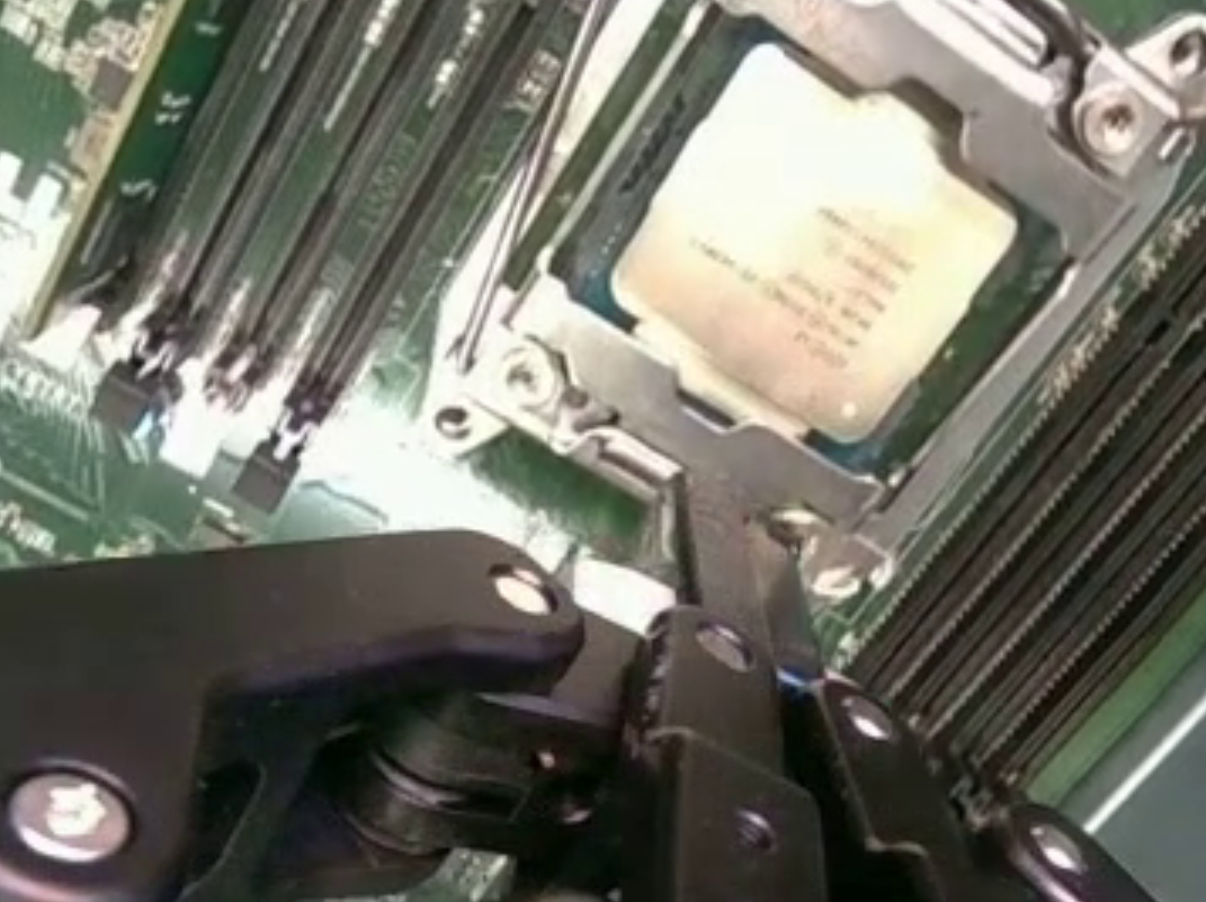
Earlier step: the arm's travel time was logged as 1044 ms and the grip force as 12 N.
<question>Along the viewing direction, how far away is the small flat square cpu seen at (825, 248)? Reply in plain English.</question>
<answer>Judging by eye, the small flat square cpu seen at (825, 248) is 177 mm from the camera.</answer>
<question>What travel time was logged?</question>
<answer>1044 ms</answer>
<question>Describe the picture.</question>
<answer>A black robotic gripper reaches toward a metal-framed processor socket on a green circuit board, with long dark slots on both sides.</answer>
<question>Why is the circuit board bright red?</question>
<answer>The circuit board is actually green, not red.</answer>
<question>Give your best guess for how wide the small flat square cpu seen at (825, 248) is. Reply in plain English.</question>
<answer>The real width of the small flat square cpu seen at (825, 248) is roughly 44 mm.</answer>
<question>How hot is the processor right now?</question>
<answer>I can't tell its temperature from a photo.</answer>
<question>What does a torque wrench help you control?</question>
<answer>It helps you control how tightly a bolt or nut is fastened.</answer>
